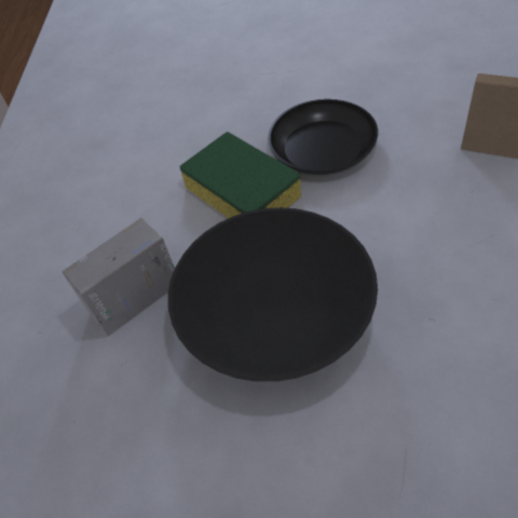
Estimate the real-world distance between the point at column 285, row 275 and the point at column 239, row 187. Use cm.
Roughly 9.3 cm
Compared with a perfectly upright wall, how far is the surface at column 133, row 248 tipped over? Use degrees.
Roughly 89°
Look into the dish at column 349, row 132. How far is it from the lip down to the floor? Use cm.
Roughly 1.5 cm
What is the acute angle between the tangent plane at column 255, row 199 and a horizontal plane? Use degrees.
Roughly 0°
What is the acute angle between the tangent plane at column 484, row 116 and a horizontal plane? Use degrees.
Roughly 90°
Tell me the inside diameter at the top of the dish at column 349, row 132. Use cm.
Roughly 10.1 cm
